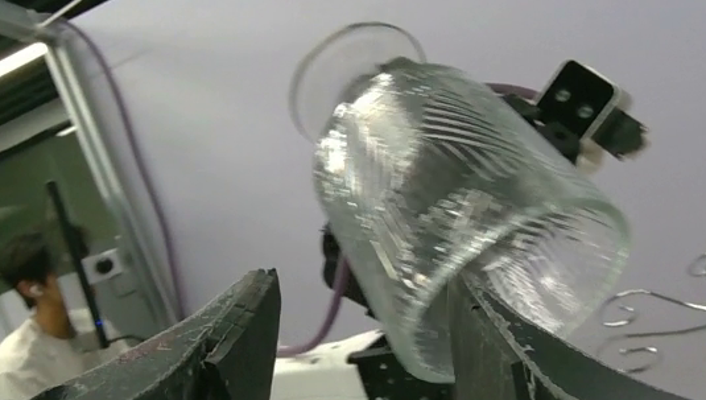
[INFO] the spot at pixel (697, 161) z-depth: 26.9 in
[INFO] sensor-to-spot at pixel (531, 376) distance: 3.1 in
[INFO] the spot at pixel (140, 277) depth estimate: 31.9 in
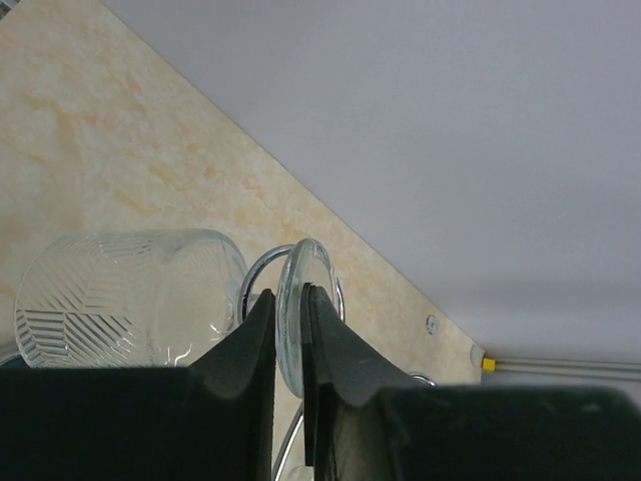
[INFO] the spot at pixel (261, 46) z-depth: 19.0 in
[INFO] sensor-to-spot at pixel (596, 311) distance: 31.2 in
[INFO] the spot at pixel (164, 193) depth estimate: 19.8 in
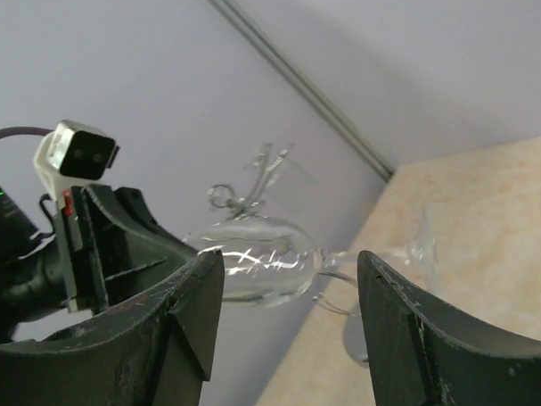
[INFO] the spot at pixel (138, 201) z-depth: 13.0 in
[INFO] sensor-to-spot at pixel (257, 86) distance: 34.7 in
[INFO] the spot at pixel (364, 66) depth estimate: 30.5 in
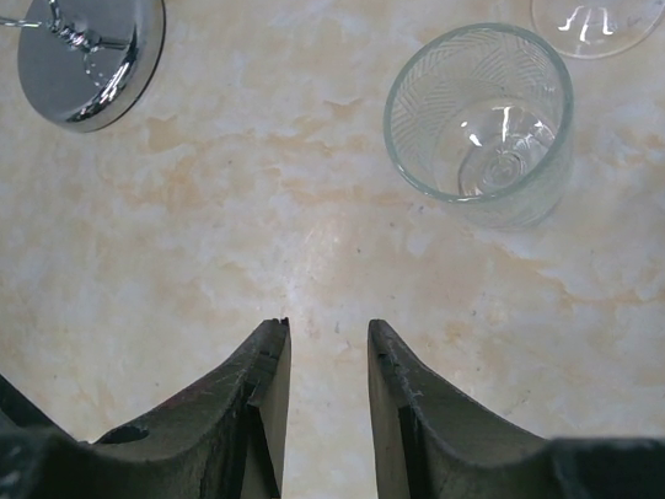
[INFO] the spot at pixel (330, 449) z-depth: 12.6 in
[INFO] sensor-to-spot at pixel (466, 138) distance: 11.9 in
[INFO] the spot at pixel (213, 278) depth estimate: 14.6 in
